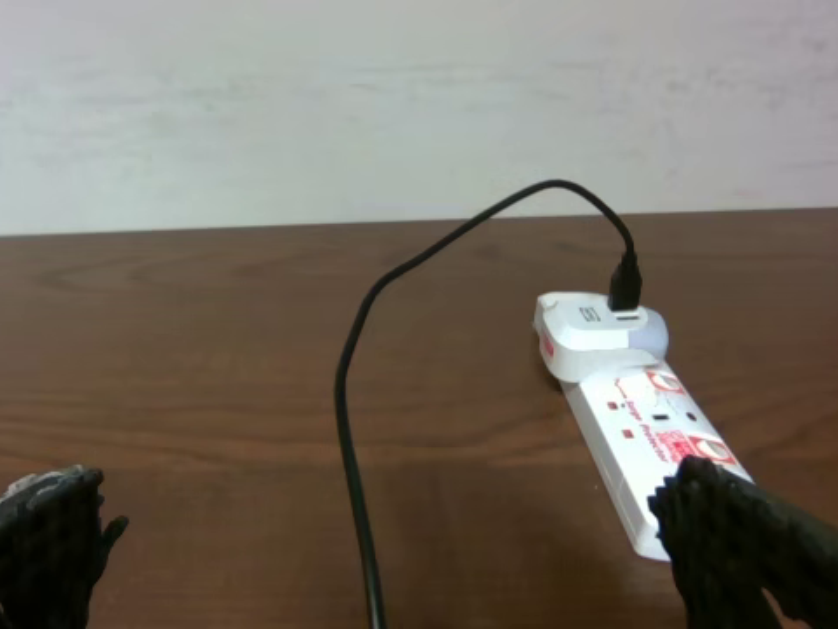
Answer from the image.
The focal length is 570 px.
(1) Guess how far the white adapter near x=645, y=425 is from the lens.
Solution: 29.7 cm.
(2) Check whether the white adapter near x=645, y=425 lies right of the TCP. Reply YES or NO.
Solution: YES.
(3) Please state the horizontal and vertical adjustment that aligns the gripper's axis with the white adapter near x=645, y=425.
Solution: Right: 14.4 cm, then down: 10.7 cm.
